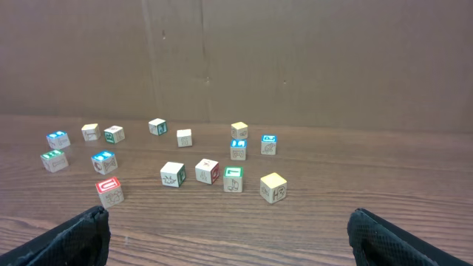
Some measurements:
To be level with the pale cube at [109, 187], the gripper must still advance 0.222 meters.
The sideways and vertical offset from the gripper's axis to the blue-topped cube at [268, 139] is 0.067 meters right and 0.145 meters down.
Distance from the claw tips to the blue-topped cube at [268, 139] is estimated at 0.400 meters.
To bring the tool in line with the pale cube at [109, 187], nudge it left.
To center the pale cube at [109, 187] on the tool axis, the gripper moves 0.192 meters left and 0.156 meters down.
